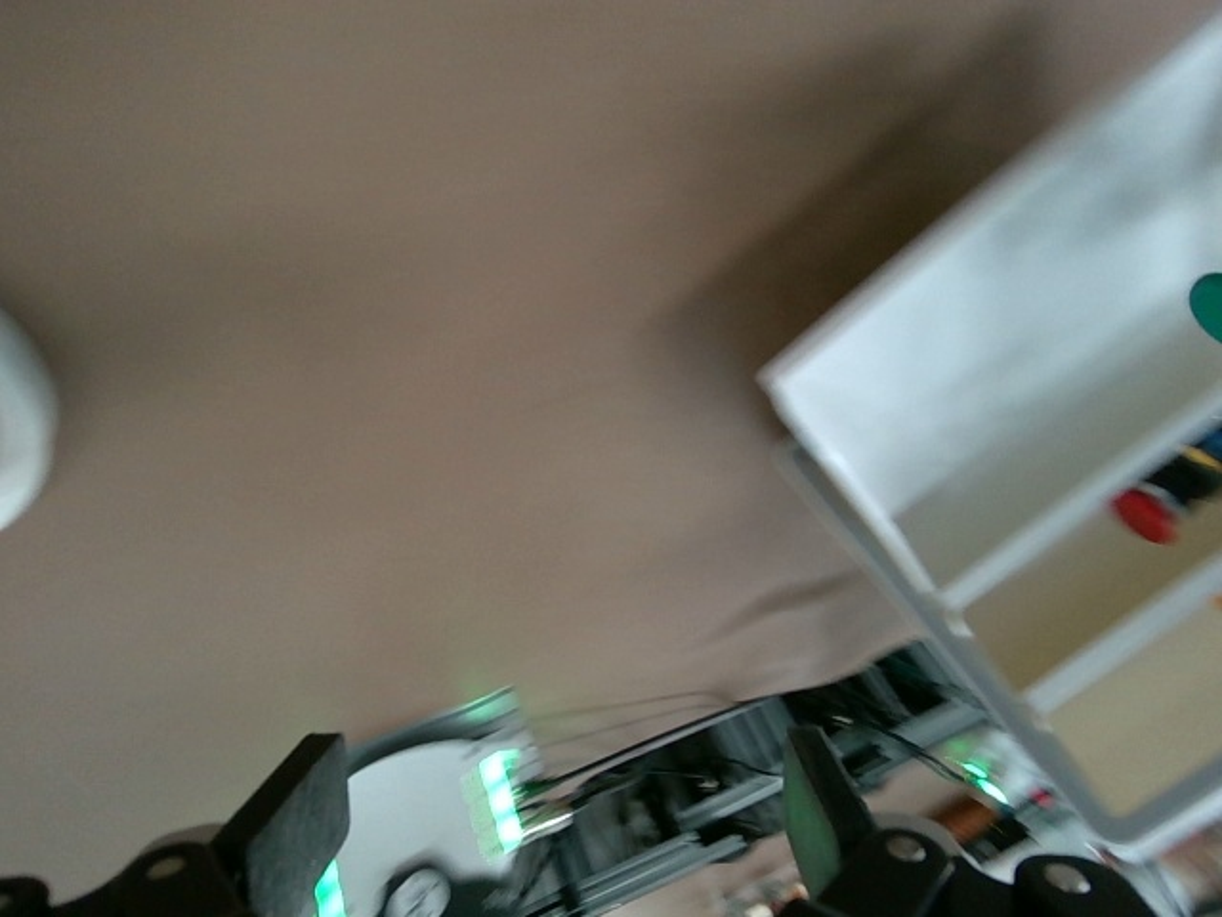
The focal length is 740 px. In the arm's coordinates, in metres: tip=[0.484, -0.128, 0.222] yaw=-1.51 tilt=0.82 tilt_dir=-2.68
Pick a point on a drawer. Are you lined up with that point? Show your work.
Drawer: pixel (993, 409)
Spot straight below the gripper: (376, 252)
Error right in the image ≈ 0.306 m
Error up in the image ≈ -0.133 m
Image right, in the arm's axes = (cos(yaw), sin(yaw)) = (cos(-1.51), sin(-1.51)) = (0.061, -0.998)
Image up, in the arm's axes = (-sin(yaw), cos(yaw)) = (0.998, 0.061)
Move = error right × image right + error up × image up = 0.306 × (0.061, -0.998) + (-0.133) × (0.998, 0.061) = (-0.114, -0.314) m
Goal = tip + move = (0.484, -0.128) + (-0.114, -0.314) = (0.370, -0.442) m
Length of the move = √((-0.114)² + (-0.314)²) = 0.334 m
Lined up (within 0.02 m)? 0.334 ≥ 0.02, so no
